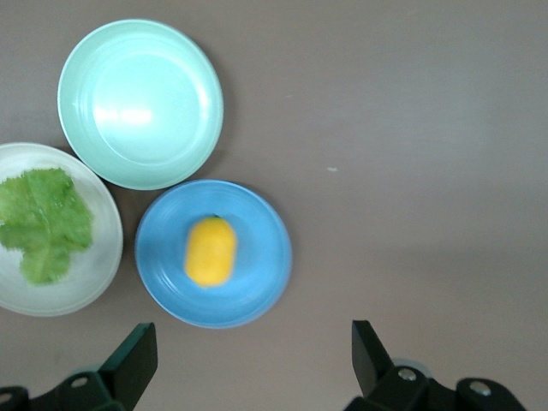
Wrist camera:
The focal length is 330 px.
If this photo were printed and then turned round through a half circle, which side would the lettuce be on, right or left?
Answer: Right
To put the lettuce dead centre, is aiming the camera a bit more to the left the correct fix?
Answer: Yes
